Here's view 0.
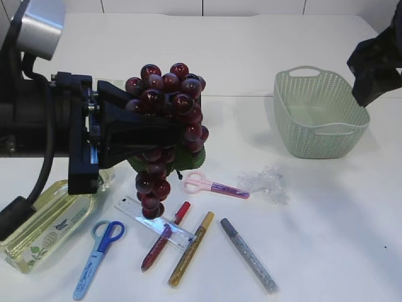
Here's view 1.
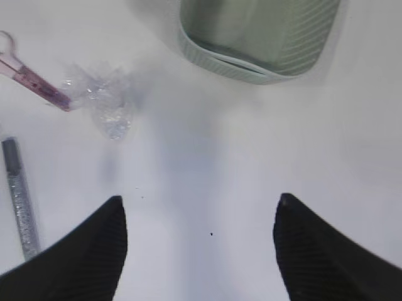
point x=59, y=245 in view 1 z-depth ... 8.3 cm
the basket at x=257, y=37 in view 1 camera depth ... 38.8 cm
